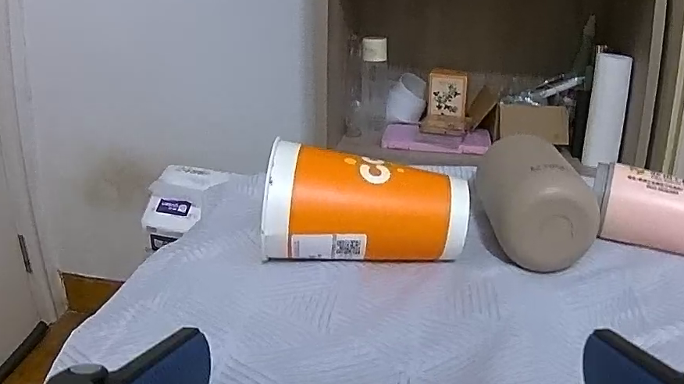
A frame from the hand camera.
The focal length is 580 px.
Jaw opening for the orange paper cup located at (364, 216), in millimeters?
71 mm
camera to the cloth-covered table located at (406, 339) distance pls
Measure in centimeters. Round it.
33 cm
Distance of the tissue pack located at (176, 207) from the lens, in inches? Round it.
40 in
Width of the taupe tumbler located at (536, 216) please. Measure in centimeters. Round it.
7 cm
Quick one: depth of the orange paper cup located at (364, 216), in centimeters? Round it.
39 cm
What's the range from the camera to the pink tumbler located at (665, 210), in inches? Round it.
17 in
